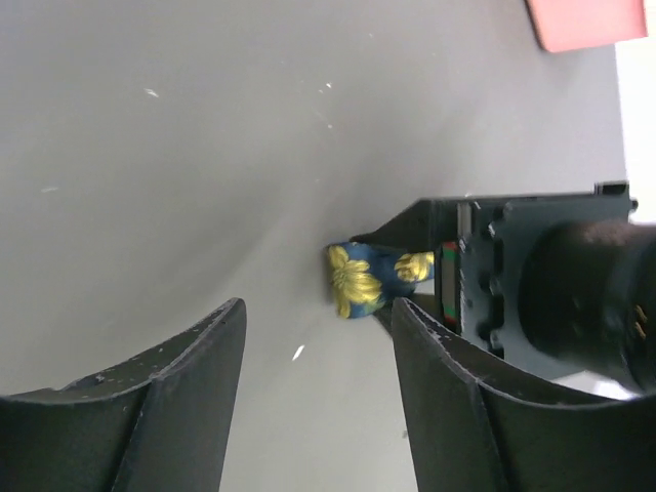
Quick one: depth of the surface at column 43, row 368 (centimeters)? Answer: 14.2
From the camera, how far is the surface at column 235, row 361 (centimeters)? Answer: 12.9
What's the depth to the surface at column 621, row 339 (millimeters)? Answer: 118
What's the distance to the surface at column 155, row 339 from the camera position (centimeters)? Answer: 16.7
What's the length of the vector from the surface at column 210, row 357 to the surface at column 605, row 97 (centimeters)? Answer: 59.6
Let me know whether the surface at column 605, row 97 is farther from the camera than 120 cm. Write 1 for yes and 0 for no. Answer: 0
